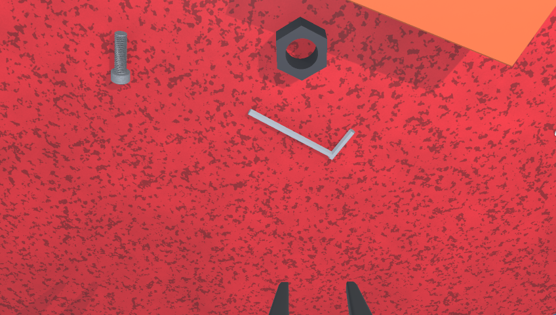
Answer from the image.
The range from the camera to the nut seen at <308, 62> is 311 mm.
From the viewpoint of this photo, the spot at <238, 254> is 428 mm away.
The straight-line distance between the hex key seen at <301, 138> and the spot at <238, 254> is 138 mm.
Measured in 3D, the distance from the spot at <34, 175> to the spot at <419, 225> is 321 mm.
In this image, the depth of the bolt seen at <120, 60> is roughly 308 mm.
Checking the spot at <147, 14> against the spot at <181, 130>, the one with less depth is the spot at <147, 14>.
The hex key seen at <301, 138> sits 351 mm from the camera.
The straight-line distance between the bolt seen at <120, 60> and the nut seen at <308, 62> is 123 mm.
